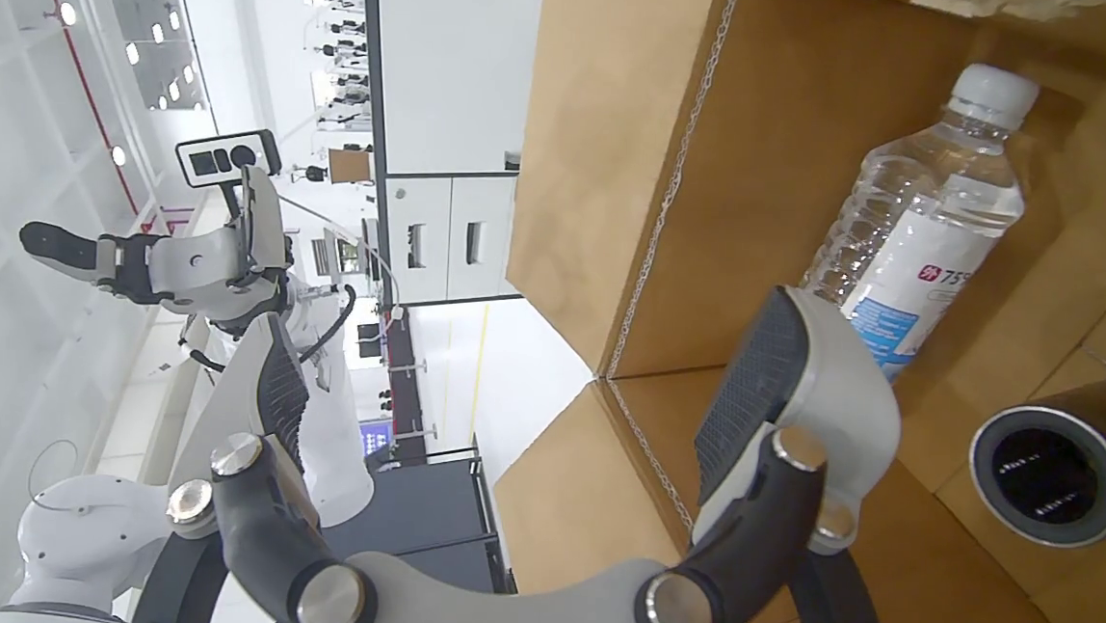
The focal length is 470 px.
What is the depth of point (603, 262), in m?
0.272
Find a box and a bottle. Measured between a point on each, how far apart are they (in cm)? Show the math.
Box: pixel (818, 132), depth ≈ 22.8 cm
Bottle: pixel (933, 230), depth ≈ 19.7 cm
Gap in the image plane ≈ 6.0 cm
Depth gap = 22.8 - 19.7 = 3.1 cm
Total distance = √(gap in the image plane² + depth gap²) = √(6.0² + 3.1²) = 6.8 cm
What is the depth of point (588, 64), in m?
0.248
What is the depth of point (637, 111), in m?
0.227
